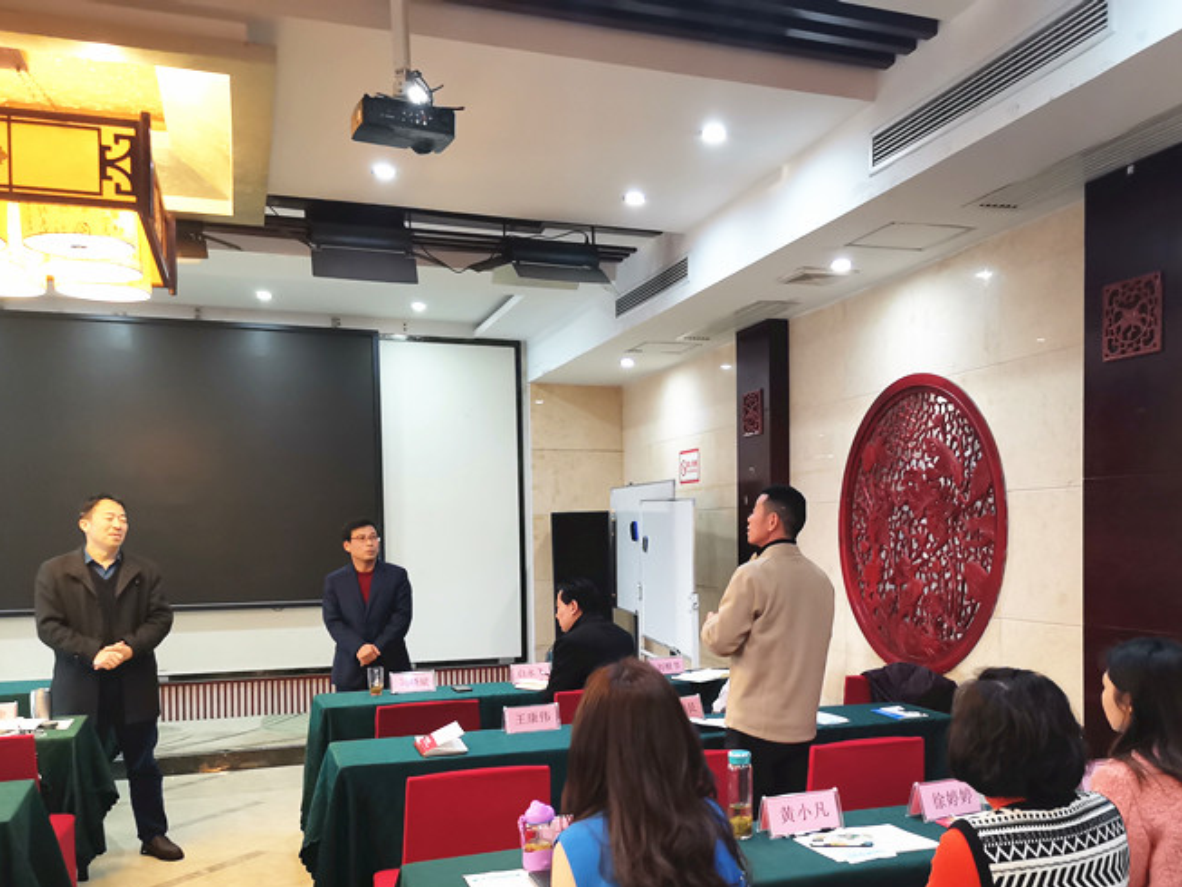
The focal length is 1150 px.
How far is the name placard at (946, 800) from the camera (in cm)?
300.5
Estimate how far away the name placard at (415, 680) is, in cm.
555.1
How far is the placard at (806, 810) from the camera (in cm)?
280.3
